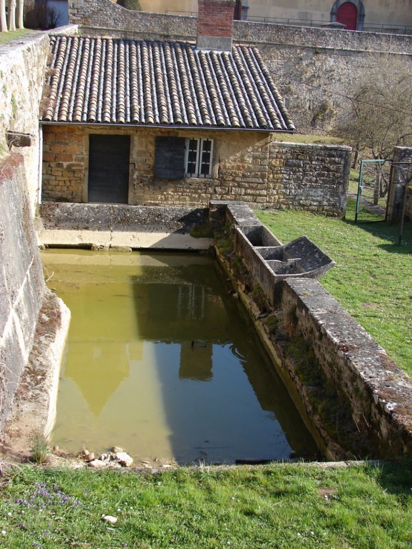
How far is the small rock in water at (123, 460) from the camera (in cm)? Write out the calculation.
Opposite edges: (116, 452), (131, 465)
Physical size ≈ 18.6 cm
Size in pixels = √((131 - 116)² + (465 - 452)²) = 20 px
Focal length ≈ 550 px
Depth = focal length · physical size / size in pixels = 550 · 18.6 / 20 = 511.5 cm
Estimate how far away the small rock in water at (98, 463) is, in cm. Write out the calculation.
Opposite edges: (88, 464), (106, 464)
Physical size ≈ 15.7 cm
Size in pixels = 106 - 88 = 18 px
Depth = focal length · physical size / size in pixels = 550 · 15.7 / 18 = 479.7 cm
